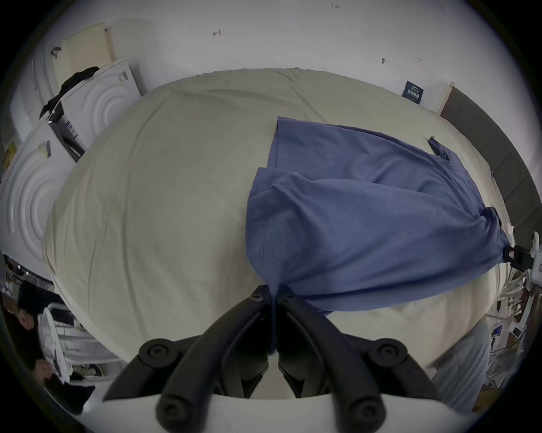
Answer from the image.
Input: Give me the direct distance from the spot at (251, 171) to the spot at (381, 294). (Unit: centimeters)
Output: Around 21.0 centimeters.
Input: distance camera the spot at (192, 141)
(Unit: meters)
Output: Looks like 0.243 meters.
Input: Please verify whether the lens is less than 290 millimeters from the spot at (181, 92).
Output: No
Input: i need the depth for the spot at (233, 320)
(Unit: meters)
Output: It's 0.065 meters away.
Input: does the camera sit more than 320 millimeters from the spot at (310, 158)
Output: No
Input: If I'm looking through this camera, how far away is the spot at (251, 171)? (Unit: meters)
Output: 0.204 meters, roughly.
